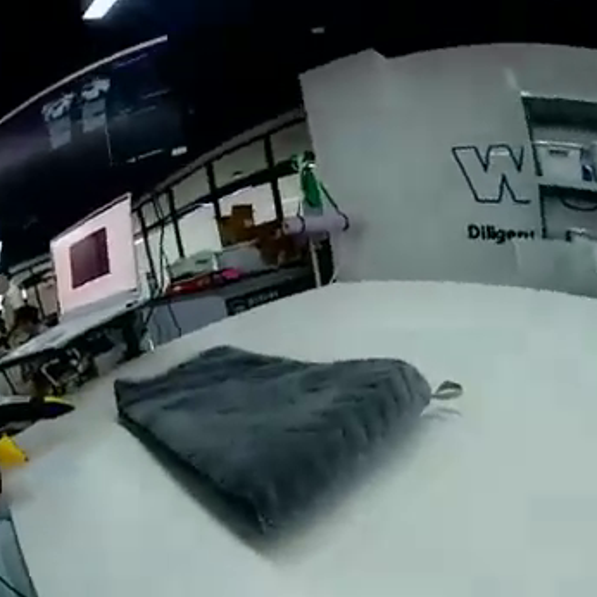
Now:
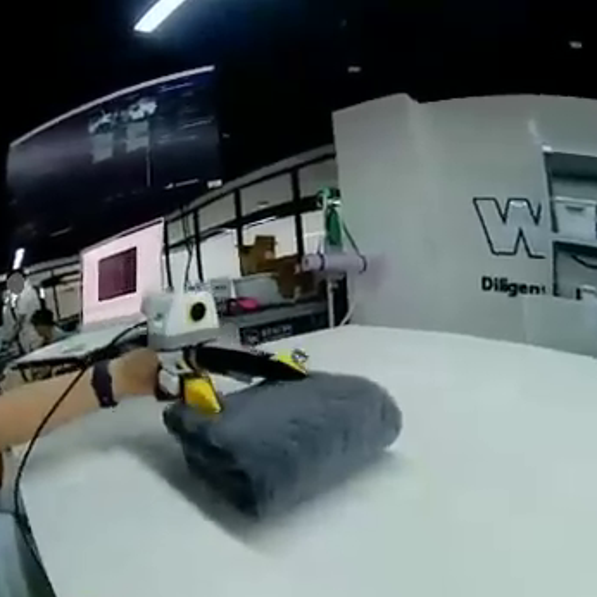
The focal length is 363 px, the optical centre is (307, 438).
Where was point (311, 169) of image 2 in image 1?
[283, 135]
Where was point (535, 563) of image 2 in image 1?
[569, 520]
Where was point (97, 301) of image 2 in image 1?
[71, 288]
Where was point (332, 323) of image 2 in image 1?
[319, 283]
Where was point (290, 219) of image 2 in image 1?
[266, 187]
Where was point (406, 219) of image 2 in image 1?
[385, 174]
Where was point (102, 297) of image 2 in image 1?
[76, 284]
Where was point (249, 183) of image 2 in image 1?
[220, 155]
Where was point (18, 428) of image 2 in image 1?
moved
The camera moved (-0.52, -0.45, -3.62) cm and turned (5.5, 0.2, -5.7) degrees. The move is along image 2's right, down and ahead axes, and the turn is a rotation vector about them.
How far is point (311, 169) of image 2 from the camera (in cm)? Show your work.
Match in image 1: (283, 135)
Lens distortion: too large to triangulate
Depth ≈ 314.7 cm
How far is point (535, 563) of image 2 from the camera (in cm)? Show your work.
Match in image 1: (569, 520)
Lens distortion: too large to triangulate
Depth ≈ 21.2 cm
